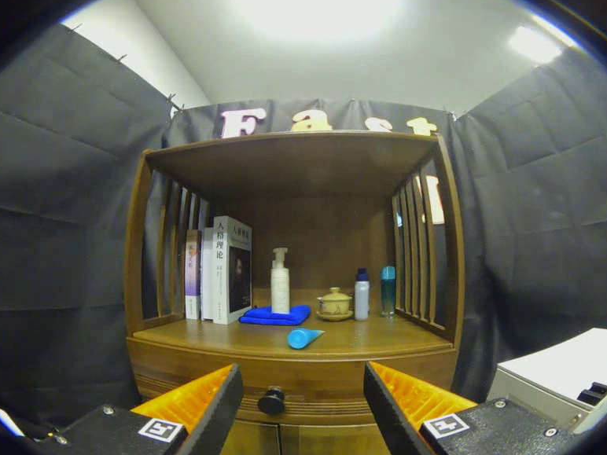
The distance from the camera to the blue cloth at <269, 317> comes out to fifty-three centimetres.
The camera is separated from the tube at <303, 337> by thirty-four centimetres.
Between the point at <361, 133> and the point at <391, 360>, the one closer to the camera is the point at <391, 360>.
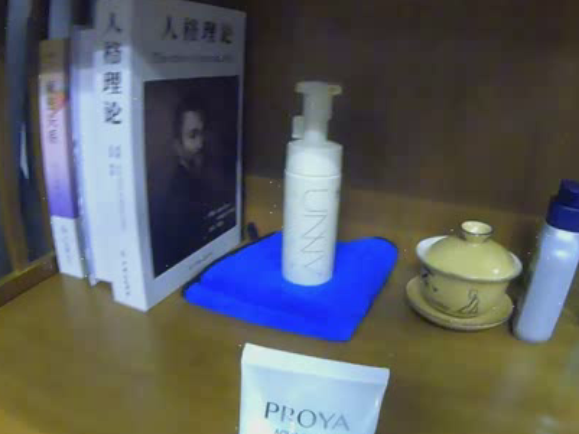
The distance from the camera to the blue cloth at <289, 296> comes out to thirty-five centimetres.
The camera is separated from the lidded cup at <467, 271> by thirty-two centimetres.
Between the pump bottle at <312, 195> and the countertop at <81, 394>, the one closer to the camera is the countertop.
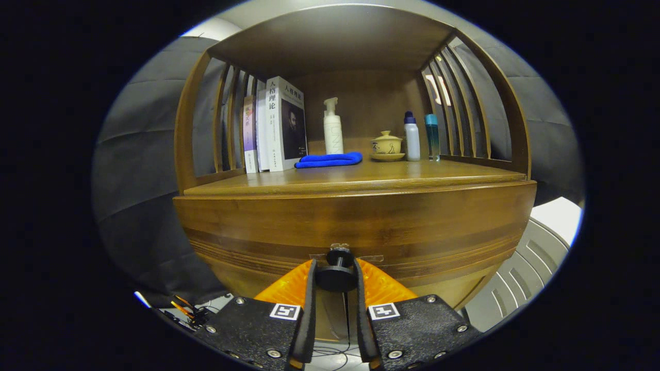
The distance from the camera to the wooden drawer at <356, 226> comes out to sixteen centimetres.
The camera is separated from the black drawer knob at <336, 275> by twelve centimetres.
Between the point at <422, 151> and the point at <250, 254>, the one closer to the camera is the point at <250, 254>.
